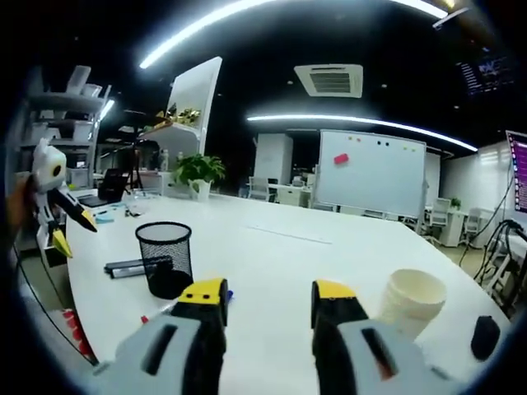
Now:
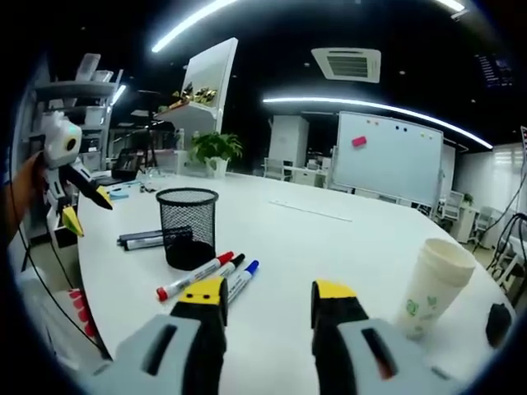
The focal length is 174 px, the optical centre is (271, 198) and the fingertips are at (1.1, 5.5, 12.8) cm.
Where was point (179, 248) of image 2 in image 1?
[160, 279]
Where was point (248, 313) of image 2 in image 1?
[233, 334]
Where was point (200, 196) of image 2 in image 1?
[175, 231]
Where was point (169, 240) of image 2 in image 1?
[151, 269]
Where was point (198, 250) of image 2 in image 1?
[178, 279]
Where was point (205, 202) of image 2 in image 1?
[178, 240]
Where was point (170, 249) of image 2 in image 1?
[151, 278]
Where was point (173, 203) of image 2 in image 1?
[149, 241]
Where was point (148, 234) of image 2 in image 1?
[132, 263]
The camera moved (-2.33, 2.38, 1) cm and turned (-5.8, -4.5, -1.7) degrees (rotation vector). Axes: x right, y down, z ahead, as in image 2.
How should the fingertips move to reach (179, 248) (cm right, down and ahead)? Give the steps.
Match in image 1: (160, 279)
Lens distortion: too large to triangulate
Estimated depth ≈ 19.6 cm
Right of the camera ≈ -11.8 cm
Down from the camera ≈ 6.6 cm
Offset = (right, down, depth) - fingertips = (-11.8, 6.6, 19.6) - (1.1, 5.5, 12.8) = (-12.9, 1.1, 6.8) cm
Between the fingers? no
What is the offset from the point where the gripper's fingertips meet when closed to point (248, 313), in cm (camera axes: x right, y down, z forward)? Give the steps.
Match in image 1: (233, 334)
Lens distortion: too large to triangulate
Estimated depth ≈ 15.1 cm
Right of the camera ≈ -2.4 cm
Down from the camera ≈ 12.1 cm
Offset = (right, down, depth) - fingertips = (-2.4, 12.1, 15.1) - (1.1, 5.5, 12.8) = (-3.5, 6.6, 2.3) cm
Between the fingers? no
